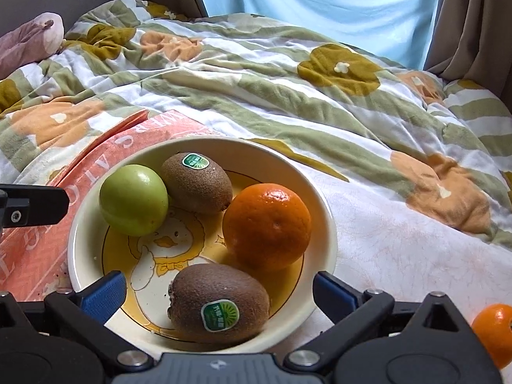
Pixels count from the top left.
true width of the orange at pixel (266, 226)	5.9 centimeters
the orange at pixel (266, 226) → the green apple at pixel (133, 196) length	9.7 centimeters
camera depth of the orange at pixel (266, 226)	18.3 centimeters
